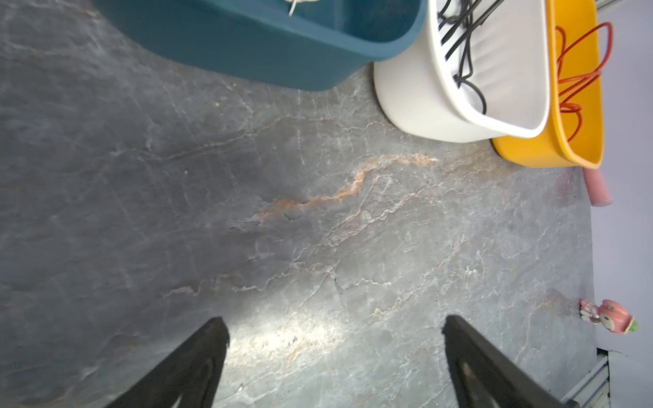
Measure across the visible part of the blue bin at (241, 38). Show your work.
Physical size: about 12.5 cm
Edge pixels: (140, 45), (409, 45)
Size in pixels = 409 - 140 = 269 px
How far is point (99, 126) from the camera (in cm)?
10.4
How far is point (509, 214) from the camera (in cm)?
29.2
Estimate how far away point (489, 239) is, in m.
0.266
